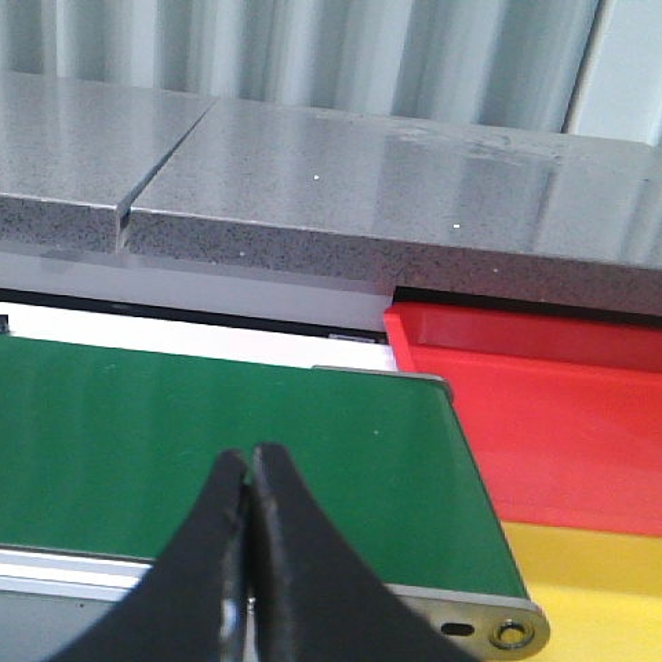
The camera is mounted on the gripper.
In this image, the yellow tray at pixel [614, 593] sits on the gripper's right.
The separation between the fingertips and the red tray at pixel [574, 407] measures 445 millimetres.
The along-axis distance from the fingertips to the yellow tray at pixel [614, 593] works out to 172 millimetres.
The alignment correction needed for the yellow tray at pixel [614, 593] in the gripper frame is 177 millimetres right and 176 millimetres down.
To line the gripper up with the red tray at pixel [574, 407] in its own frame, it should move 231 millimetres right and 165 millimetres down.
